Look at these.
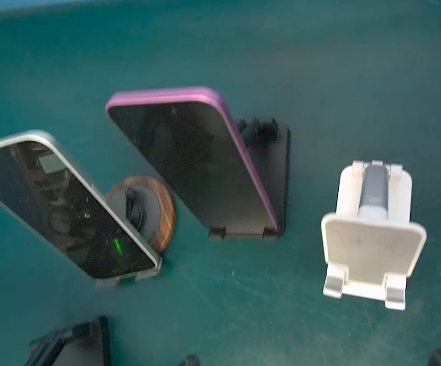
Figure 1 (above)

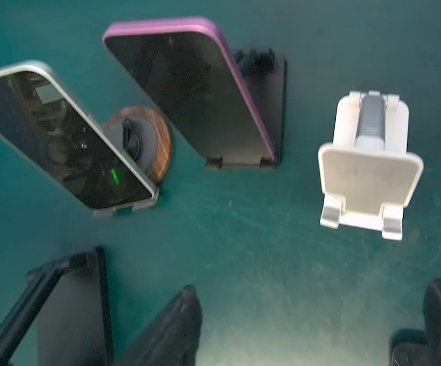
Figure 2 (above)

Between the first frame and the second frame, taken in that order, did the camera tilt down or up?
down
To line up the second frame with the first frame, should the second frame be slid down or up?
down
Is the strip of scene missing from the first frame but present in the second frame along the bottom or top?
bottom
